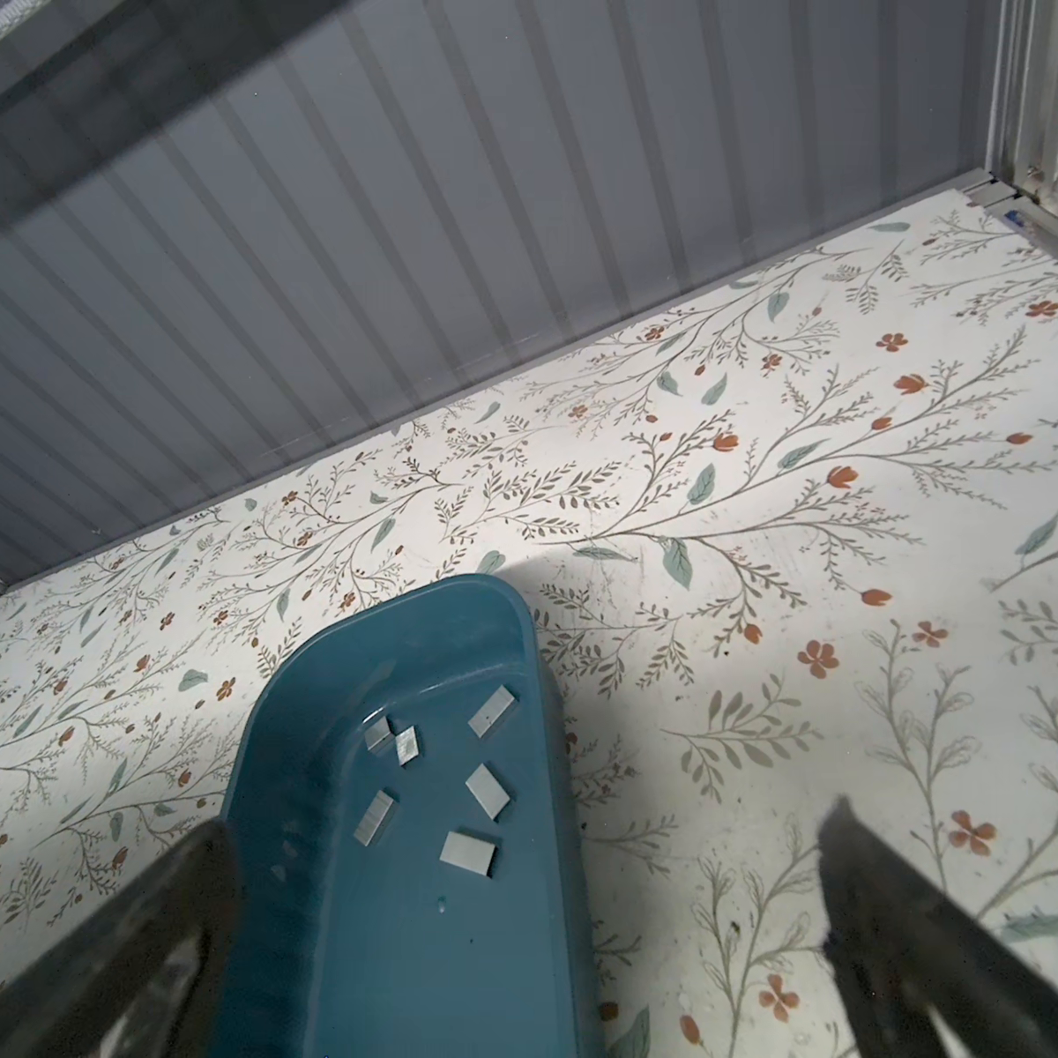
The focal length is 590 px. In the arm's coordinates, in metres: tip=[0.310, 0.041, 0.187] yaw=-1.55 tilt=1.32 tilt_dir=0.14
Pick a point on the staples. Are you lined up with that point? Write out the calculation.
Staples: at (489, 791)
Spot straight below the gripper: (729, 1039)
Offset right in the picture ≈ -0.092 m
Offset up in the picture ≈ 0.093 m
Picture right, in the arm's axes = (cos(yaw), sin(yaw)) = (cos(-1.55), sin(-1.55)) = (0.021, -1.000)
Picture up, in the arm's axes = (-sin(yaw), cos(yaw)) = (1.000, 0.021)
Move = offset right × picture right + offset up × picture up = -0.092 × (0.021, -1.000) + 0.093 × (1.000, 0.021) = (0.091, 0.094) m
New position = tip + move = (0.310, 0.041) + (0.091, 0.094) = (0.401, 0.135) m
Distance to move = √(0.091² + 0.094²) = 0.131 m
Lined up (within 0.02 m)? 0.131 ≥ 0.02, so no
